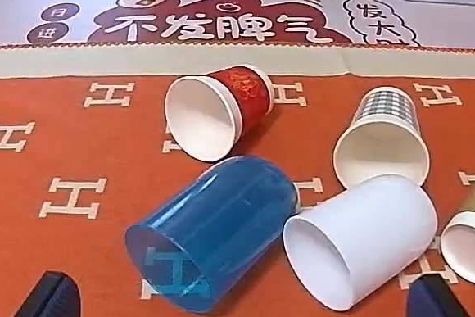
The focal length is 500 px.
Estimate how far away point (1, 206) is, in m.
0.372
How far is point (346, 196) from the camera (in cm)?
32.5
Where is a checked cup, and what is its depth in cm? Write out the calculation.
Location: (382, 138)
Opposite edges: (337, 139), (421, 135)
Size in the image = sqrt((421 - 337)**2 + (139 - 135)**2) = 84 px
Actual size ~ 6.4 cm
Depth = focal length * actual size / size in the image = 500 * 6.4 / 84 = 38.1 cm
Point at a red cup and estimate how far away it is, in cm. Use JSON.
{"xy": [220, 114], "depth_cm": 41.1}
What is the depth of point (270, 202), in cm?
32.6
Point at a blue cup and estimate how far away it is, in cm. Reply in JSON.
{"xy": [212, 244], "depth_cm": 29.0}
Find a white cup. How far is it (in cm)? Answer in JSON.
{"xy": [359, 249], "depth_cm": 29.5}
